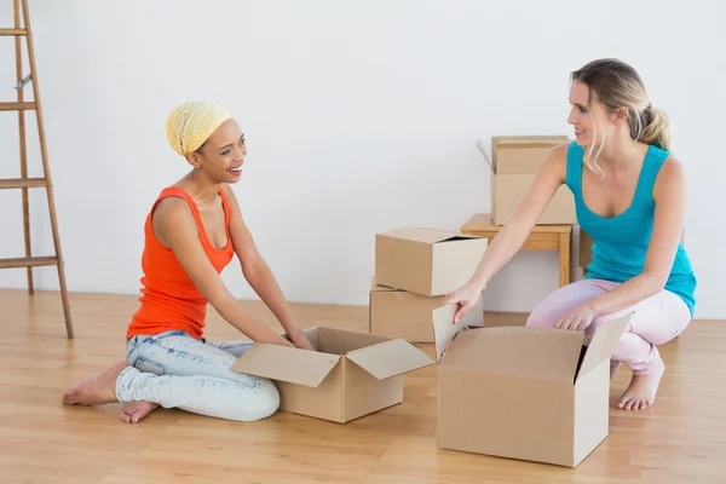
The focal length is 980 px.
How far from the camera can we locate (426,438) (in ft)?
7.88

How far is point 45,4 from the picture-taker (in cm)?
413

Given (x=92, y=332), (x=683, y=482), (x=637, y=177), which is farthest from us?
(x=92, y=332)

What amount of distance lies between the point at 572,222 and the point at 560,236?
0.07 metres

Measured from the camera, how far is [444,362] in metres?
2.24

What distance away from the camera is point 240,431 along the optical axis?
2.46 metres

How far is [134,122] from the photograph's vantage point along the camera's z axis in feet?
13.5

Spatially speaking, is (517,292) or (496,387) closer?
(496,387)

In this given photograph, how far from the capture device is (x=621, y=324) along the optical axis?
2250 millimetres

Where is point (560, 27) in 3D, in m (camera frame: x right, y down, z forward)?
(0.74, -0.80, 3.66)

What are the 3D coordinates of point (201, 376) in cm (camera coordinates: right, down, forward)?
(-42, 35, 255)

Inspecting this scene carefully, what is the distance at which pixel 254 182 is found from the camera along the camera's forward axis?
4012mm

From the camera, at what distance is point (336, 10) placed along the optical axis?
3.84 m

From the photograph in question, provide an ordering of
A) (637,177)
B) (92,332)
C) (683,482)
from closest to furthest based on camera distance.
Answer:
(683,482) → (637,177) → (92,332)

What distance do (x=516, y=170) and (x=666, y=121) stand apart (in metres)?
0.95

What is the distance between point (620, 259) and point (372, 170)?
4.80 feet

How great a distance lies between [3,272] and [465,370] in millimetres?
2787

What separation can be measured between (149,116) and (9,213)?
2.60 feet

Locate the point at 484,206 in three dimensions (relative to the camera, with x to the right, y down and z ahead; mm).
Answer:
(473, -139, 3830)

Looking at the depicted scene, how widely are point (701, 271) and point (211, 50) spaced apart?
210 cm

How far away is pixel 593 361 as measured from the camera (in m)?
2.18

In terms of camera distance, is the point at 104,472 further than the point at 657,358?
No

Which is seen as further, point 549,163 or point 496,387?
point 549,163
